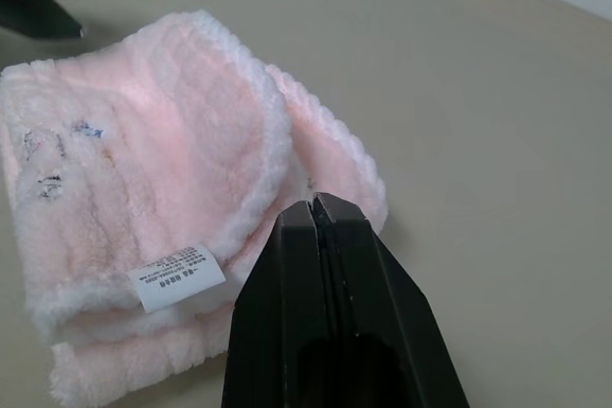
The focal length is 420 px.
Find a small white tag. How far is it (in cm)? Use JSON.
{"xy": [165, 282], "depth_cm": 11.2}
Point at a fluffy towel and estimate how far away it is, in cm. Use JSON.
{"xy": [158, 144], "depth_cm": 17.2}
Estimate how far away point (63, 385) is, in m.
0.11
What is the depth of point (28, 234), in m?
0.12
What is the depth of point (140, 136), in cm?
17.6
